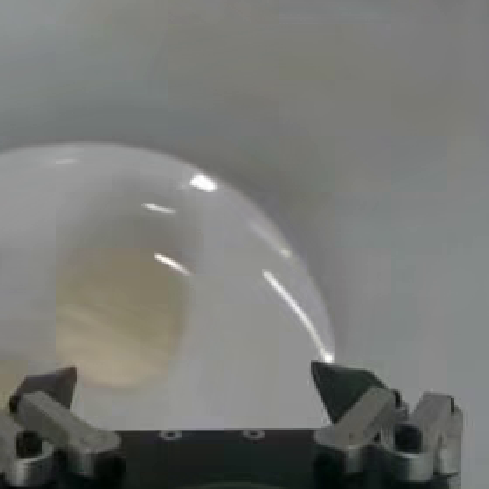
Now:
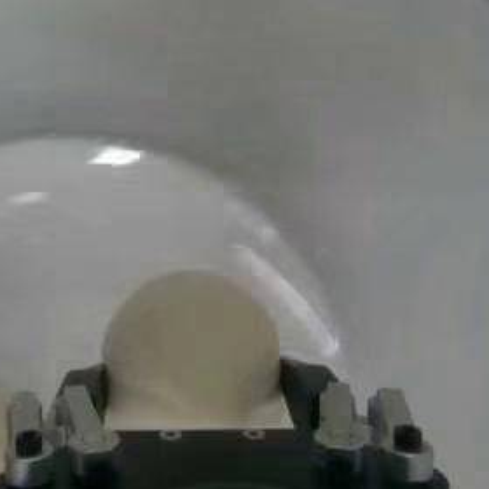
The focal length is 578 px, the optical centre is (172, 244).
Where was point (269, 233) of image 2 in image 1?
[285, 253]
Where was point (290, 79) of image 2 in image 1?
[323, 112]
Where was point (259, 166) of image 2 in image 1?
[284, 188]
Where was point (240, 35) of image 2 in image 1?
[283, 66]
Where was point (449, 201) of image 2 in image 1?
[449, 241]
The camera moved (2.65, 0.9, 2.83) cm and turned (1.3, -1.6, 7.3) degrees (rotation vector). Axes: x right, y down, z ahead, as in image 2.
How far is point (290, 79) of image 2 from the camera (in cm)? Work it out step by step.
Same point in image 1: (323, 112)
Lens distortion: small
Corrected for the turn = (323, 112) rotated by (-1.3, 1.6, -7.3) degrees = (322, 106)
Shift in x = 322 − 290 = 32 px
Pixels from centre = 322 − 172 = 150 px
Depth = (focal length × move right − pixels from centre × move ahead) / shift = (578 × 2.65 − 150 × 2.83) / 32 = (1531.7 − 424.5) / 32 = 1107.2 / 32 = 34.6 cm
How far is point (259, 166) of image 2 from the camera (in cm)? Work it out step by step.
Same point in image 1: (284, 188)
Lens distortion: small
Corrected for the turn = (284, 188) rotated by (-1.3, 1.6, -7.3) degrees = (293, 186)
Shift in x = 293 − 259 = 34 px
Pixels from centre = 293 − 172 = 121 px
Depth = (focal length × move right − pixels from centre × move ahead) / shift = (578 × 2.65 − 121 × 2.83) / 34 = (1531.7 − 342.43) / 34 = 1189.27 / 34 = 35.0 cm
